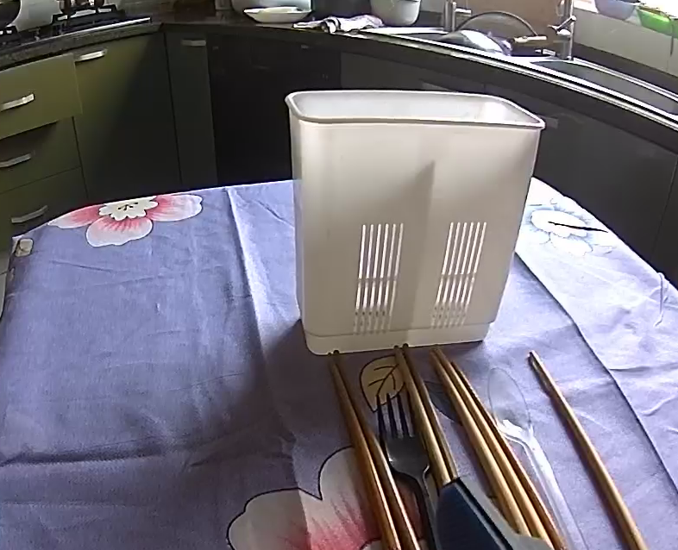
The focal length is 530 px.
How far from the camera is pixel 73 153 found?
1665 mm

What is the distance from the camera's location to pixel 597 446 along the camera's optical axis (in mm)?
288

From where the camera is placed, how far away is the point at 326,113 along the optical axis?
308 mm

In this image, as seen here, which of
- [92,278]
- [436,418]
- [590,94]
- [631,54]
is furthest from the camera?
[631,54]

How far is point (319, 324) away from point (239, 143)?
1469 mm

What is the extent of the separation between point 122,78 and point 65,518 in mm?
1782

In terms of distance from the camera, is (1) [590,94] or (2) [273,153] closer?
(1) [590,94]

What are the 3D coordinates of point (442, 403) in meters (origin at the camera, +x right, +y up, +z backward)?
(0.065, -0.076, -0.313)

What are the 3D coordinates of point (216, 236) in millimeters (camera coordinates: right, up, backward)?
(-108, 35, -467)

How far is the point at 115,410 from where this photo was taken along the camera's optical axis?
285mm

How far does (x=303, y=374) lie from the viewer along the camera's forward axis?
325 millimetres

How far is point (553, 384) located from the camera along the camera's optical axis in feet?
1.077

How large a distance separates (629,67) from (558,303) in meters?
1.141

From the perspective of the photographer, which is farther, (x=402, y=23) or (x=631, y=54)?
(x=402, y=23)

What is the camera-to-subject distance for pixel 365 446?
27.5 cm

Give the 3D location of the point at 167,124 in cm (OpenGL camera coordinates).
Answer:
(-62.7, 58.9, -190.0)

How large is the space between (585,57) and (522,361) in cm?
125.5

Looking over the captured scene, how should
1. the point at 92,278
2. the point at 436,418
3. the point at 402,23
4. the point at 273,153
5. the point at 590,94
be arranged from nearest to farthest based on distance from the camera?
the point at 436,418 < the point at 92,278 < the point at 590,94 < the point at 402,23 < the point at 273,153

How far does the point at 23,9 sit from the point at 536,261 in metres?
2.218

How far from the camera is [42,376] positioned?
303mm

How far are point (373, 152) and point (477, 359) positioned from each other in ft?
0.527

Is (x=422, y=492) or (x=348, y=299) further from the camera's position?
(x=348, y=299)

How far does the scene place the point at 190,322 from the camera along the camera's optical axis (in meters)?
0.363
